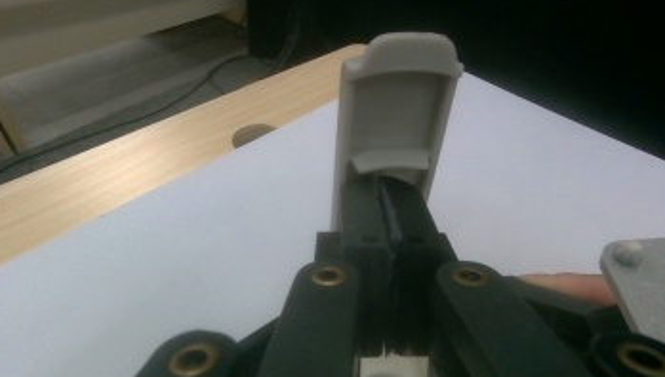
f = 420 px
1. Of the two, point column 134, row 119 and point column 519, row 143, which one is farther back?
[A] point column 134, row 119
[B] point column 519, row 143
[A] point column 134, row 119
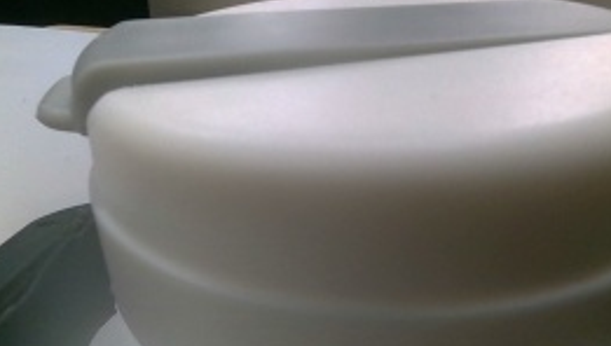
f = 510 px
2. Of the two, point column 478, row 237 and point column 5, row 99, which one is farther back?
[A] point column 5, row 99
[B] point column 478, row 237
[A] point column 5, row 99
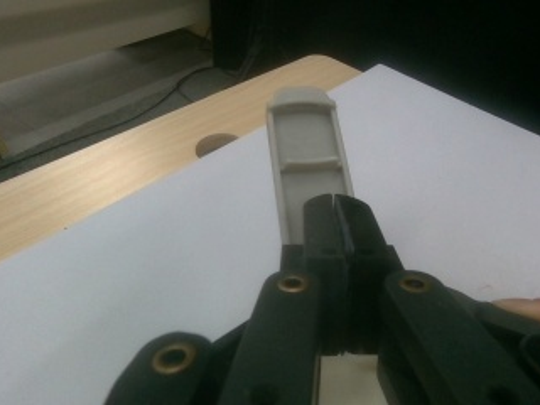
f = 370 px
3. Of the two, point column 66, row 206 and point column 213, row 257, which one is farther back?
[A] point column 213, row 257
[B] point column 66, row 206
[B] point column 66, row 206
